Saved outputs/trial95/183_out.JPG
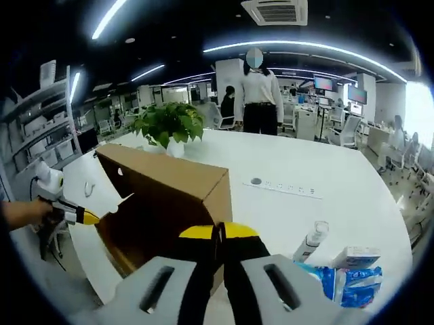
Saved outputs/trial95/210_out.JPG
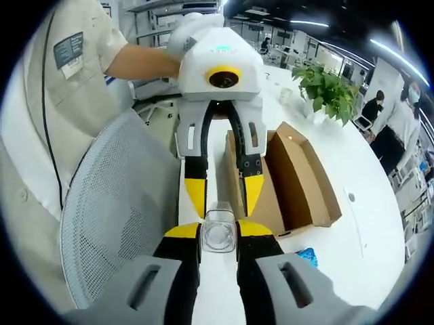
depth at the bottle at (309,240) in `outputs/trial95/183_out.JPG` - 0.18 m
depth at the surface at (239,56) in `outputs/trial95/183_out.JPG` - 4.26 m
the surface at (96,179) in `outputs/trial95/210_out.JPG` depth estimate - 0.18 m
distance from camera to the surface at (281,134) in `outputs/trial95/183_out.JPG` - 2.94 m
